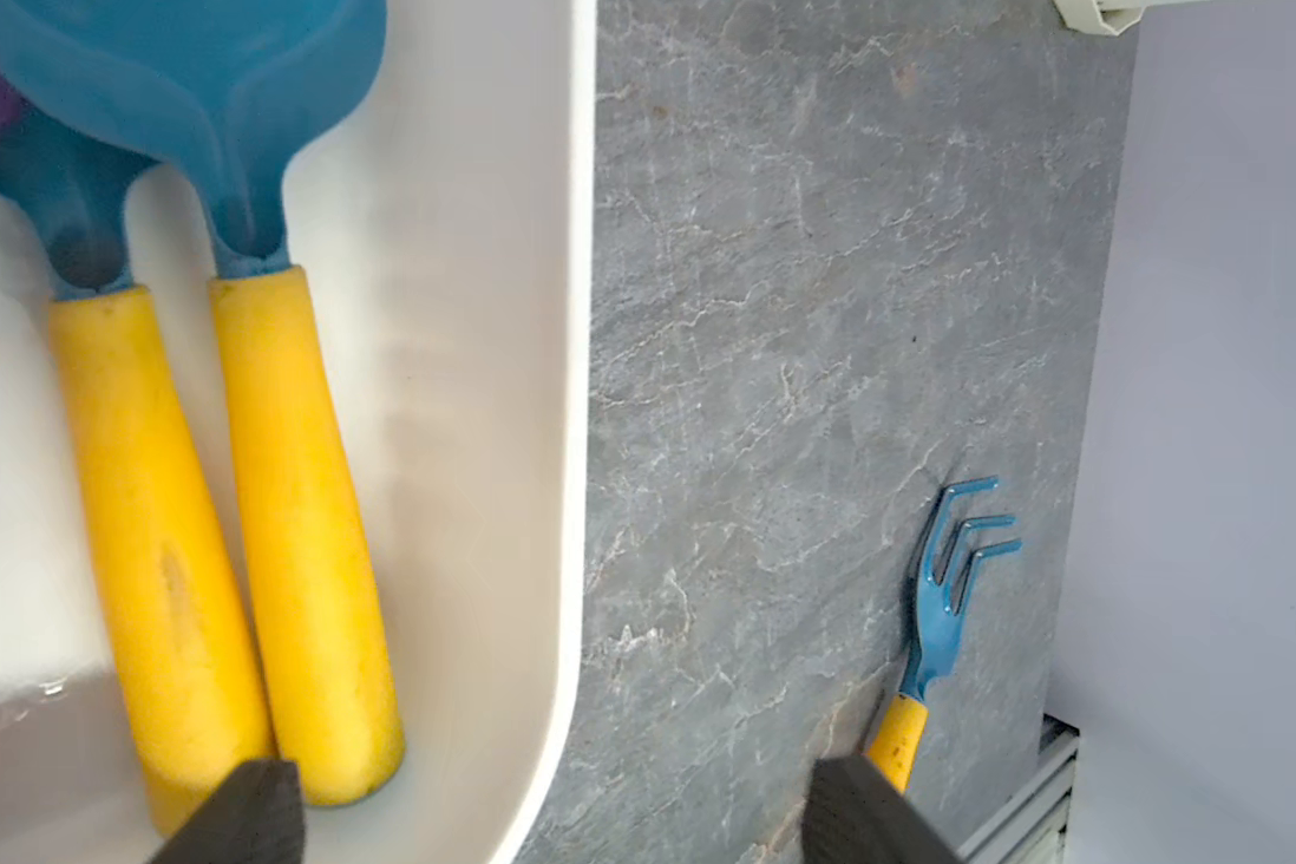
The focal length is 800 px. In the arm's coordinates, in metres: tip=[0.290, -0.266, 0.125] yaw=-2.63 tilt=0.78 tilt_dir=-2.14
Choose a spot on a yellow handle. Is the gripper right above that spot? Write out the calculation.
Yellow handle: pixel (321, 634)
Spot straight below the gripper: (272, 588)
Error right in the picture ≈ 0.007 m
Error up in the picture ≈ -0.010 m
Picture right, in the arm's axes = (cos(yaw), sin(yaw)) = (cos(-2.63), sin(-2.63)) = (-0.872, -0.490)
Picture up, in the arm's axes = (-sin(yaw), cos(yaw)) = (0.490, -0.872)
Move = error right * picture right + error up * picture up = 0.007 * (-0.872, -0.490) + (-0.010) * (0.490, -0.872) = (-0.011, 0.005) m
New position = tip + move = (0.290, -0.266) + (-0.011, 0.005) = (0.279, -0.261) m
Length of the move = sqrt((-0.011)^2 + 0.005^2) = 0.012 m
Lined up (within 0.02 m)? 0.012 < 0.02, so yes
